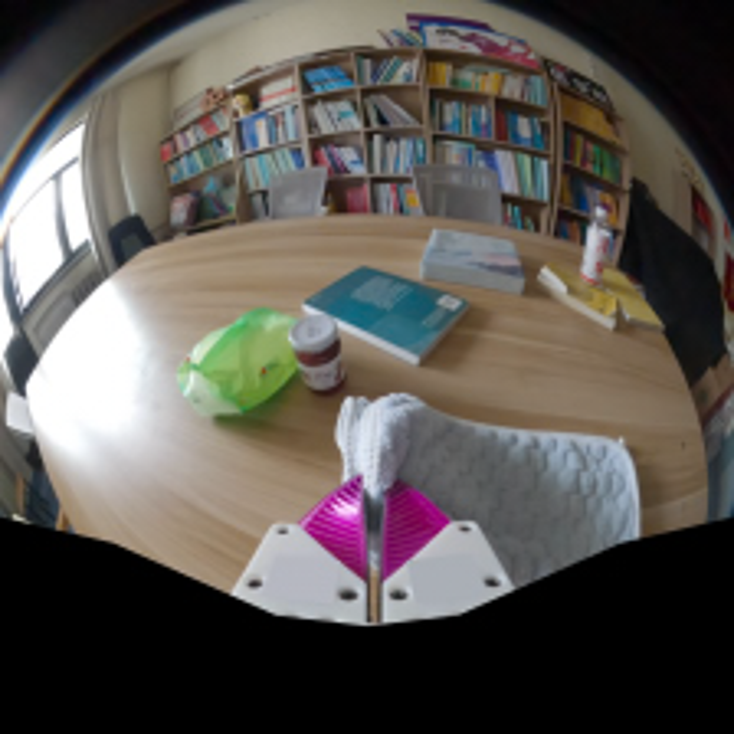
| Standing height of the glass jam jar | 93 millimetres |
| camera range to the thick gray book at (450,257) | 539 millimetres |
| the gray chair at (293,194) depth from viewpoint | 1700 millimetres |
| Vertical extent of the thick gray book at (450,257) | 47 millimetres |
